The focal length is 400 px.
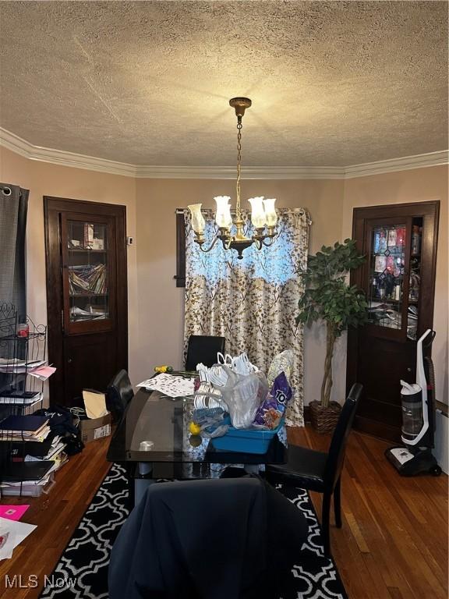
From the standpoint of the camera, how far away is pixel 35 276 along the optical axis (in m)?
3.40

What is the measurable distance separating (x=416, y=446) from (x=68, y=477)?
268cm

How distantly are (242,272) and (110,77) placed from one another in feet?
7.40

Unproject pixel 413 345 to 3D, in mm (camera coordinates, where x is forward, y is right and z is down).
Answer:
(3512, 1664, 401)

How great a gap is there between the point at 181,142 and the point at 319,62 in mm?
1498

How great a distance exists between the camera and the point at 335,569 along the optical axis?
2129 mm

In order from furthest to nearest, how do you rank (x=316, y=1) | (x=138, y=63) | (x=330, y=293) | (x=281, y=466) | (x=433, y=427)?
(x=330, y=293)
(x=433, y=427)
(x=281, y=466)
(x=138, y=63)
(x=316, y=1)

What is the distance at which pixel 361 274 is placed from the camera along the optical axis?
3.87m

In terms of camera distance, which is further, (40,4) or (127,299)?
(127,299)

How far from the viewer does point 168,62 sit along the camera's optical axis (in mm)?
1811

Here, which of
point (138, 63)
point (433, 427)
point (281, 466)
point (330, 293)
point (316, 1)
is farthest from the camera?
point (330, 293)

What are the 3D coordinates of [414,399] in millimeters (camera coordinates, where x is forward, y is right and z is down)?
(3121, 1485, 784)

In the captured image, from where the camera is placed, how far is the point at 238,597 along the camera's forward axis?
1.34 m

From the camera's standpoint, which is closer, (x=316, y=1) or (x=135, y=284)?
(x=316, y=1)

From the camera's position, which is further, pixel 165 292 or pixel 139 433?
pixel 165 292

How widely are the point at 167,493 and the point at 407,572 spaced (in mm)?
1641

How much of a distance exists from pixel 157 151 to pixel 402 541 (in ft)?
10.8

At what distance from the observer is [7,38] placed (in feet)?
5.40

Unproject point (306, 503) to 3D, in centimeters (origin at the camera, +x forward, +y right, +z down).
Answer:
(272, 56, 139)

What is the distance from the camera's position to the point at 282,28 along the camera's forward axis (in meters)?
1.55

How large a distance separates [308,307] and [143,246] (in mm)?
1769

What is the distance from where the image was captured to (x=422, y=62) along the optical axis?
71.5 inches

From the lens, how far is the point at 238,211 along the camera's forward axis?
2.29 meters
